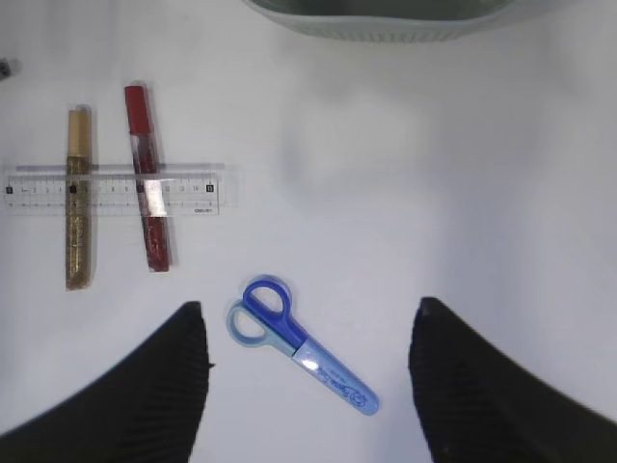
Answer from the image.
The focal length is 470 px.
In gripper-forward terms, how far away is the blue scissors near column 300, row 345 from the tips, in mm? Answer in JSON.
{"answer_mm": 163}
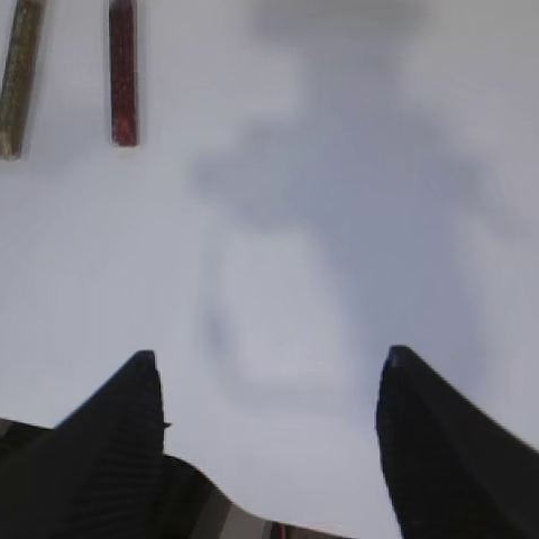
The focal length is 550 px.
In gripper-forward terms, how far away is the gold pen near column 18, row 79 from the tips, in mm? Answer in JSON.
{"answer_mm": 244}
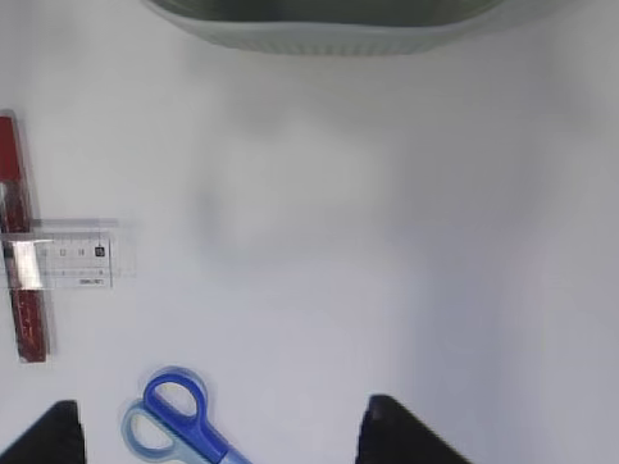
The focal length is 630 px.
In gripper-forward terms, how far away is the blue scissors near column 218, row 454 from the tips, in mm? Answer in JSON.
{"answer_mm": 164}
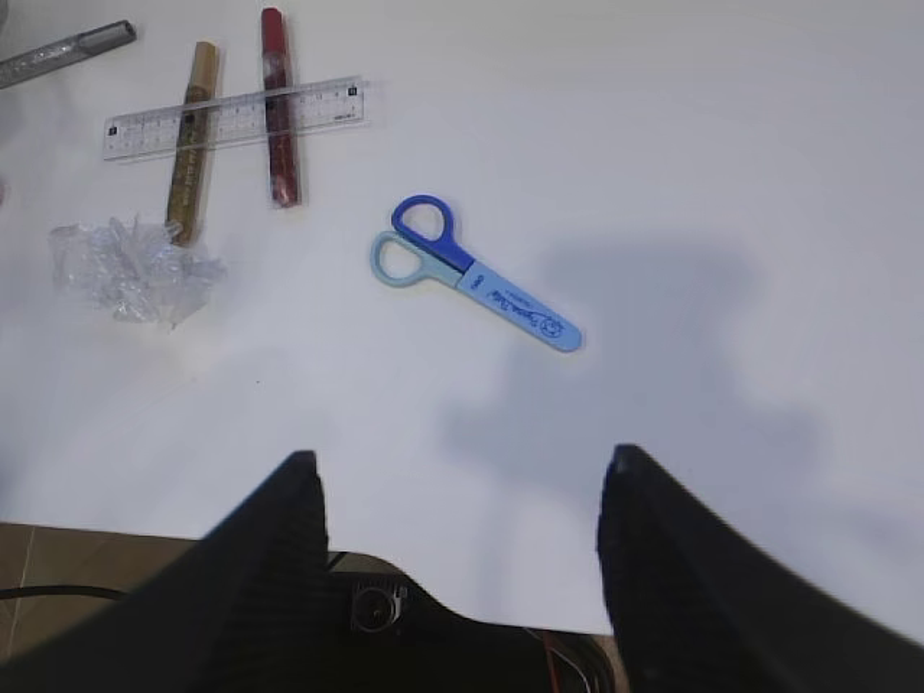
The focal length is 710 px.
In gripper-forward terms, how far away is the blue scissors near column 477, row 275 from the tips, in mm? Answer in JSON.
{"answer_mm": 238}
